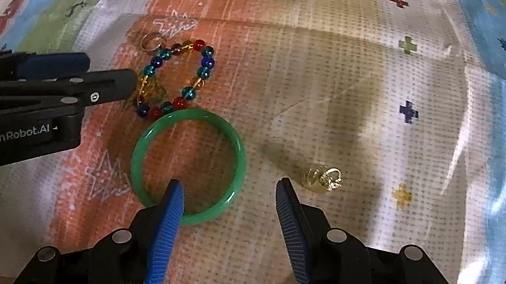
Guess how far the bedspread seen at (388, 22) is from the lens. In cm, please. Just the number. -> 17.7
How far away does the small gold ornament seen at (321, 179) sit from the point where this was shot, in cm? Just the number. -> 14.5
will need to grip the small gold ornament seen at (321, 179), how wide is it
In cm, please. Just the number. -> 1.7
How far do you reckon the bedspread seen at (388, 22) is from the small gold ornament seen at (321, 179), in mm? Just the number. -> 142
